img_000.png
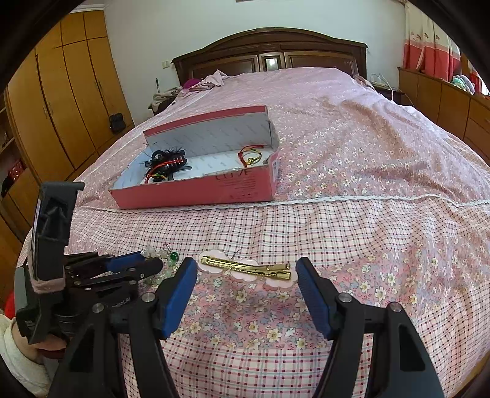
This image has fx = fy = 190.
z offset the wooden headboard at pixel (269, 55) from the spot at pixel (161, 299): 127.2 cm
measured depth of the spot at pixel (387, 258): 13.3 cm
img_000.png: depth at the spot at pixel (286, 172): 27.6 cm
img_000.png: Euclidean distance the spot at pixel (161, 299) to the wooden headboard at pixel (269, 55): 203.6 cm
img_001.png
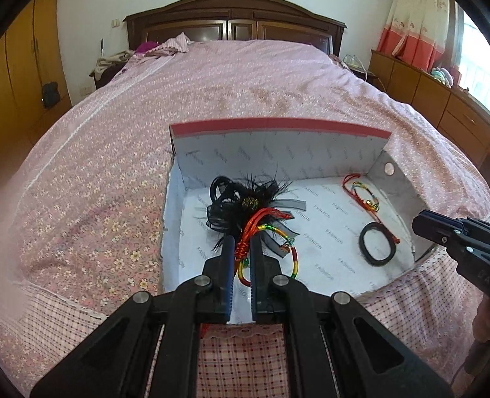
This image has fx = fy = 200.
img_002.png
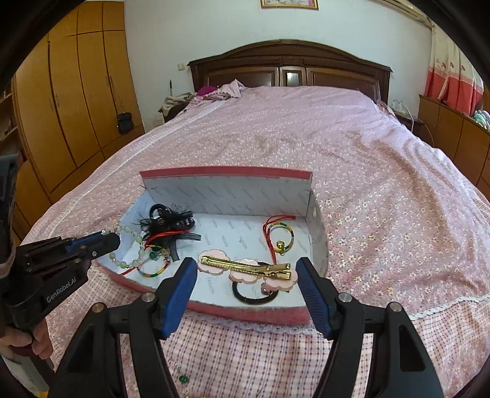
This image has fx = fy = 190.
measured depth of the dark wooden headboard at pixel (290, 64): 133.8 cm
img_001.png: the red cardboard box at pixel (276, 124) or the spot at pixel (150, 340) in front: the spot at pixel (150, 340)
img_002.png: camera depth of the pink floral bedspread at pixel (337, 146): 47.3 cm
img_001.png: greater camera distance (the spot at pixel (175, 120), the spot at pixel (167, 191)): the spot at pixel (175, 120)
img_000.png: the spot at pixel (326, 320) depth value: 6.4 cm
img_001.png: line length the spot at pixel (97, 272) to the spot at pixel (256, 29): 187.9 cm
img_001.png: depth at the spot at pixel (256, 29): 121.8 cm
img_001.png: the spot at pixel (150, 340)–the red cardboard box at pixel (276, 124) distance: 19.7 cm
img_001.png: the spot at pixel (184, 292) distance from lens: 7.1 cm
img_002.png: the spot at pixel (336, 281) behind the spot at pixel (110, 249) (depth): 4.1 cm
